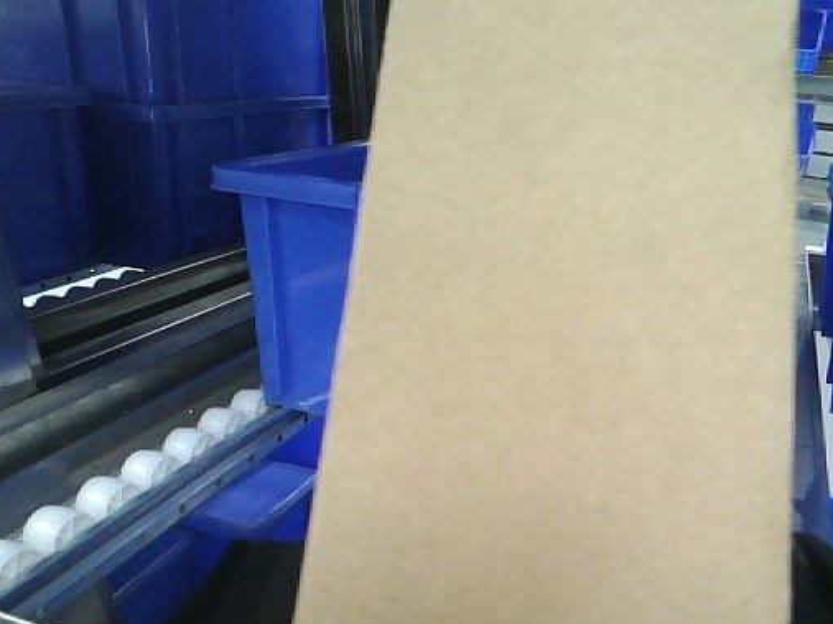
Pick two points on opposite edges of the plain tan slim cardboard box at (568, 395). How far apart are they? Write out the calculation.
Real size: about 4.9 cm
Opposite edges: (333, 392), (793, 398)
Size in pixels = sqrt((793 - 333)^2 + (398 - 392)^2) = 460 px
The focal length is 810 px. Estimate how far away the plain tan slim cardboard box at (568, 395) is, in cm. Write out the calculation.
Distance = focal length * real size / size in pixels = 810 * 4.9 / 460 = 8.6 cm
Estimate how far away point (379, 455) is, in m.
0.088
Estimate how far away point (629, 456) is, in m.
0.085
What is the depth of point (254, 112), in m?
0.918
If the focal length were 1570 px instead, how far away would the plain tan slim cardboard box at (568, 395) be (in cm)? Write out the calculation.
Distance = focal length * real size / size in pixels = 1570 * 4.9 / 460 = 16.7 cm
